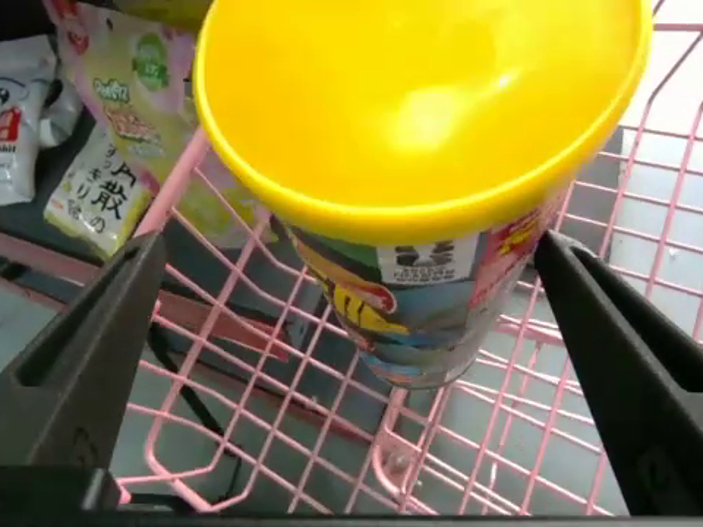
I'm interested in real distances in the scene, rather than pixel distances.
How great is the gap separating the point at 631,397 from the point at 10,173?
647mm

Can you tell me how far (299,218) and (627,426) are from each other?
0.225 feet

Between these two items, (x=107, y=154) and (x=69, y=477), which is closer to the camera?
(x=69, y=477)

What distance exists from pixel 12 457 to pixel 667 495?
3.81 inches

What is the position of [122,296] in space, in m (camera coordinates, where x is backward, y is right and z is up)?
(-0.092, -0.046, -0.007)

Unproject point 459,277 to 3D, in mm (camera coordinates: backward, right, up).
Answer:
(-94, 20, -3)

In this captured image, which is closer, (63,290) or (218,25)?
(218,25)

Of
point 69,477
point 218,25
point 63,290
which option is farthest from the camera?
point 63,290

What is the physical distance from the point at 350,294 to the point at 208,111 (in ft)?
0.168

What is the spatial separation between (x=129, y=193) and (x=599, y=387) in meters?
0.470

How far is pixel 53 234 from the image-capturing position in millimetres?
501

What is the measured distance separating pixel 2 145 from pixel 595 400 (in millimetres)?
662

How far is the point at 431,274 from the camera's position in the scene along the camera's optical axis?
9.0 cm

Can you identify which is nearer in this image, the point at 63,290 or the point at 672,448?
the point at 672,448

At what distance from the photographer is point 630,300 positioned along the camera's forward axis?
99 mm

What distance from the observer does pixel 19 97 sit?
0.547 m

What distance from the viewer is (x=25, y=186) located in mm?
536

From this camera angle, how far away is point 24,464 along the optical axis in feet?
0.197

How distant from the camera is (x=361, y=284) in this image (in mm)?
99

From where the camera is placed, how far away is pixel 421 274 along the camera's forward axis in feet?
0.294

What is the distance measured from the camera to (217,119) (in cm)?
7.6

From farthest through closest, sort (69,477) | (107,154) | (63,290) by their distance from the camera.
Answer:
1. (63,290)
2. (107,154)
3. (69,477)

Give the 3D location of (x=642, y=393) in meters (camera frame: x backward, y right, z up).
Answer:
(-0.085, 0.048, -0.022)
